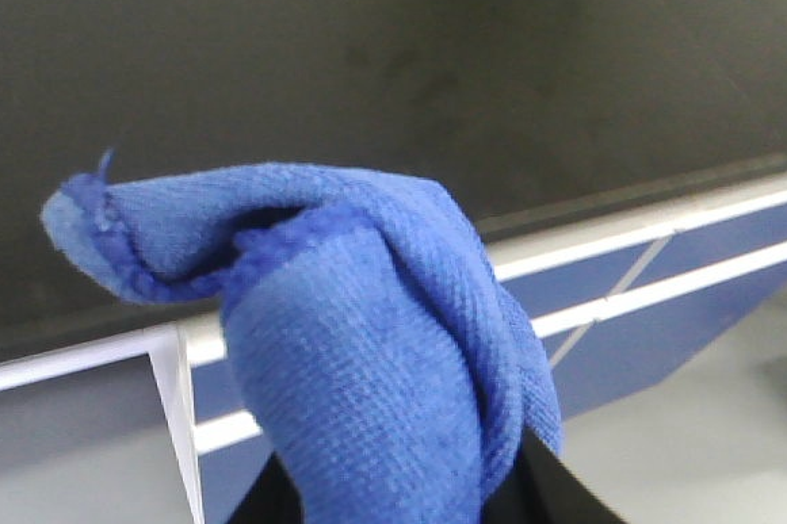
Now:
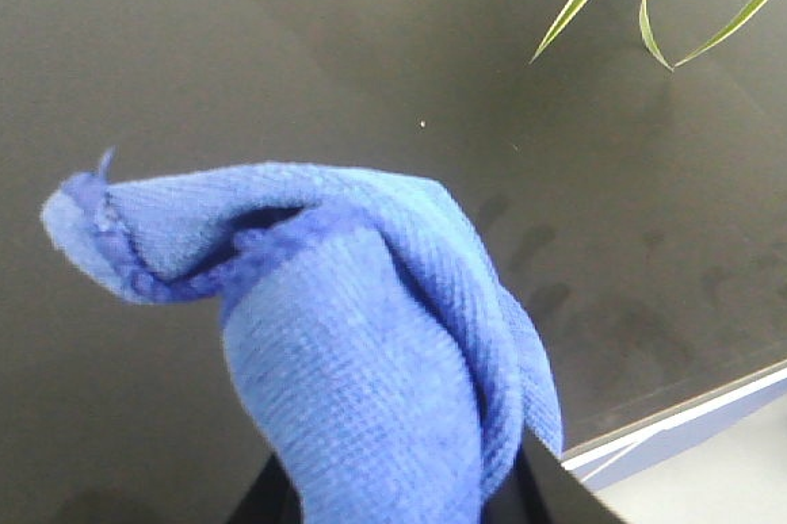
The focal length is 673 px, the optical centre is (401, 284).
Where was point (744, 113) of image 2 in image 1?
[643, 8]
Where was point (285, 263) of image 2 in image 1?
moved
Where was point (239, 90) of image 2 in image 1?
out of view
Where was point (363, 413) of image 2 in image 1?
moved
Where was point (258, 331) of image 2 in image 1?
moved
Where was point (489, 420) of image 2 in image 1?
moved
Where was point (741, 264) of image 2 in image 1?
[621, 120]
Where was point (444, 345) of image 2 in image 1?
moved
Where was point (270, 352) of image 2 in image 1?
moved
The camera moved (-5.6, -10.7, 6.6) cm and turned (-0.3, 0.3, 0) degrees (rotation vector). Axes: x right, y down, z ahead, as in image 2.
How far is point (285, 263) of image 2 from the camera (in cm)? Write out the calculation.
Same point in image 1: it moved, so can't triangulate
Depth by eye ≈ 8.3 cm
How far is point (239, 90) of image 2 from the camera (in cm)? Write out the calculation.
Same point in image 1: out of view, so can't triangulate
Depth by eye ≈ 39.6 cm
